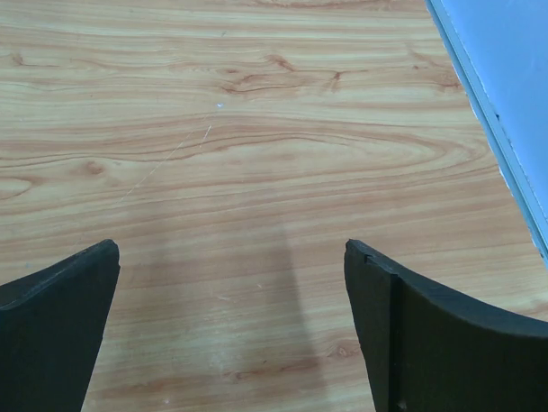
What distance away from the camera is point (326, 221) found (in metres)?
0.223

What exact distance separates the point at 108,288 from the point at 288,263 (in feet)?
0.322

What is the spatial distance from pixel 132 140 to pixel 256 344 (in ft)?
0.417

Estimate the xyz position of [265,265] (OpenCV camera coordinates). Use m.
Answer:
(-0.005, 0.031, 0.203)

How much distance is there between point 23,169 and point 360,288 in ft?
0.569

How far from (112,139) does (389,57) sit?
20.4cm

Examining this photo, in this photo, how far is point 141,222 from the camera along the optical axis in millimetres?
195

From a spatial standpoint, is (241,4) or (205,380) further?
(241,4)

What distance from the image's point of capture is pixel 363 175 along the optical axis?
24.2 cm

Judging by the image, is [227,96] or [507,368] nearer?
[507,368]

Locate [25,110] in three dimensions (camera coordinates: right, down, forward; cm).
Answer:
(-13.6, -5.2, 20.0)

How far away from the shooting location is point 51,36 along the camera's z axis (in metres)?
0.222

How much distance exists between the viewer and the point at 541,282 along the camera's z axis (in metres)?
0.245

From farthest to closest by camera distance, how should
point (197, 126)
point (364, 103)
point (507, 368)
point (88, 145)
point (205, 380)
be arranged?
point (364, 103), point (197, 126), point (88, 145), point (205, 380), point (507, 368)

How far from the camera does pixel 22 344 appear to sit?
0.082 m

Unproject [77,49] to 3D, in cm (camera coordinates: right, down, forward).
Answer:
(-11.9, -9.5, 22.3)

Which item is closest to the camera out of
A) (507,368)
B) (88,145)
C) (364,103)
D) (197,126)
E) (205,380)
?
(507,368)

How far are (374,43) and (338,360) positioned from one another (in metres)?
0.222

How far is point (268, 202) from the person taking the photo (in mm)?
218

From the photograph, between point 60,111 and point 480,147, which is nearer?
point 60,111

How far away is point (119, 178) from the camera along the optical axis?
20.0 centimetres

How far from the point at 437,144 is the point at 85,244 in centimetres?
22.7

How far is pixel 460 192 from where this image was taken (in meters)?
0.256
